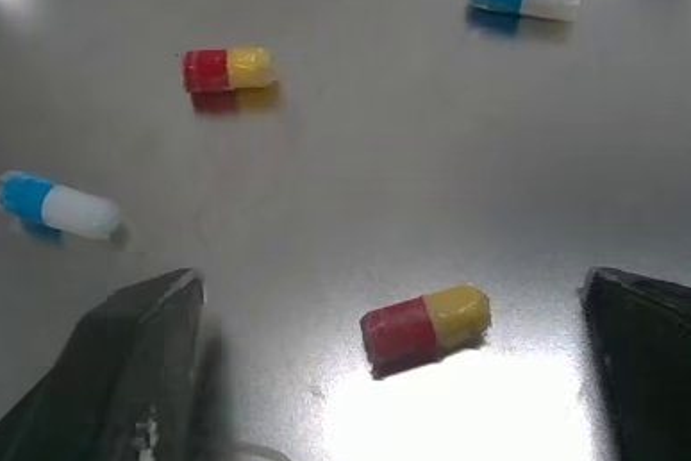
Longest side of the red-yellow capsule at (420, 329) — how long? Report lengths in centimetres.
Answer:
Approximately 1.9 centimetres
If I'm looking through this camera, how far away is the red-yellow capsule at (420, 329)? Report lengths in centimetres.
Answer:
Approximately 10.3 centimetres
